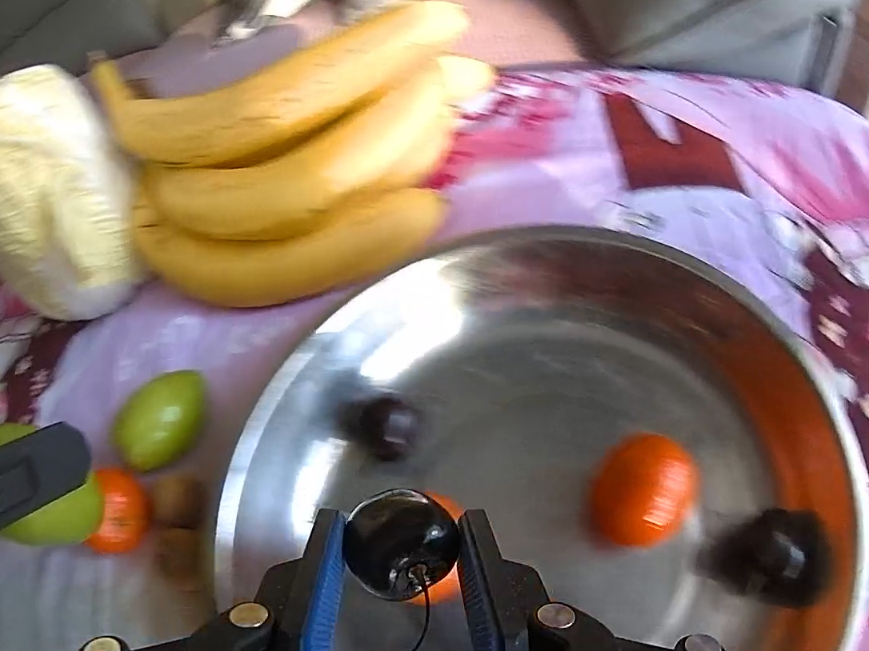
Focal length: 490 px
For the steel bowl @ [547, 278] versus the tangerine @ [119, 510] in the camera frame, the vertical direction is up.
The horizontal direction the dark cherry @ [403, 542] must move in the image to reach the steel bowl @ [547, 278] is right.
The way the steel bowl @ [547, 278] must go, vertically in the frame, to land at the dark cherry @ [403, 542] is down.
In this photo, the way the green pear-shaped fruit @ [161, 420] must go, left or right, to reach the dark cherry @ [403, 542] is right.
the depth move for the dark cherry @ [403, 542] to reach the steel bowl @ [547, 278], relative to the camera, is farther
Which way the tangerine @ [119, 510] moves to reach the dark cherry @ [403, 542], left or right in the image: right.
